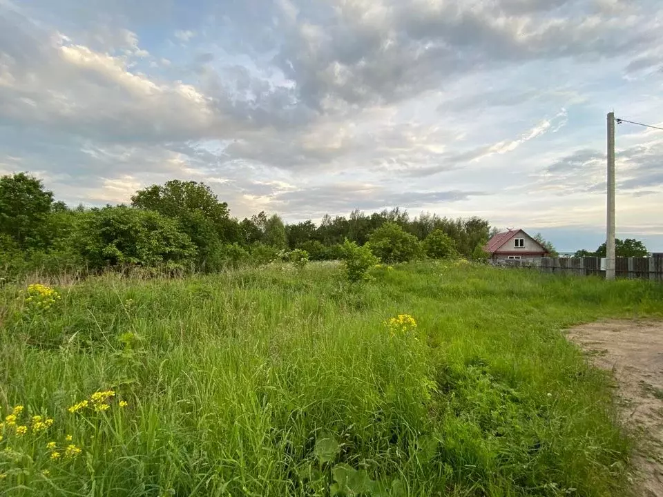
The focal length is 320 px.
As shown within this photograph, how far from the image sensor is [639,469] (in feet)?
6.75

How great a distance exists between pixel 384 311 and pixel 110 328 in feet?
14.0

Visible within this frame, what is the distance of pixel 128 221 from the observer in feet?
46.0

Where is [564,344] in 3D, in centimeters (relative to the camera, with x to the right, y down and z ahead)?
(325, 134, 440)

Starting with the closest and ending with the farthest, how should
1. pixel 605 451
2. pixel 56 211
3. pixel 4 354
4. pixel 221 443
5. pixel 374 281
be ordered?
1. pixel 221 443
2. pixel 605 451
3. pixel 4 354
4. pixel 374 281
5. pixel 56 211

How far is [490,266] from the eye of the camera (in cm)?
1811

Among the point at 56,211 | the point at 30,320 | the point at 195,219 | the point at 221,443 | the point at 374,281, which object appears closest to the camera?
the point at 221,443

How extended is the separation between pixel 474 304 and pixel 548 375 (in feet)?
15.4

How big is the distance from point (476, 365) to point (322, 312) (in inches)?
104

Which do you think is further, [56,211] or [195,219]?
[56,211]

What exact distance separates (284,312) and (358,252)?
534 cm

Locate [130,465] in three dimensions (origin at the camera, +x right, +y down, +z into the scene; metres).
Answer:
(-1.04, 1.12, 1.63)

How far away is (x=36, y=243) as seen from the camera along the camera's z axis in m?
22.3

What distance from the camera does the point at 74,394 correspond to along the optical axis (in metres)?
2.21

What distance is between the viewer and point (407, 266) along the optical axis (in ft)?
53.5

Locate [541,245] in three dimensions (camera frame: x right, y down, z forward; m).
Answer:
(27.95, -0.41, 42.12)

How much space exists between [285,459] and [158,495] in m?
0.73

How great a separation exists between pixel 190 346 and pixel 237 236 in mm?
41642

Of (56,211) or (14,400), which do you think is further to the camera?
(56,211)

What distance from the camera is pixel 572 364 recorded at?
364 cm

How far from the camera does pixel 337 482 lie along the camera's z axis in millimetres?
1715

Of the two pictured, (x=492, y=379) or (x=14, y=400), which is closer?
(x=14, y=400)

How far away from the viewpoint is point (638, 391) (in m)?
3.20
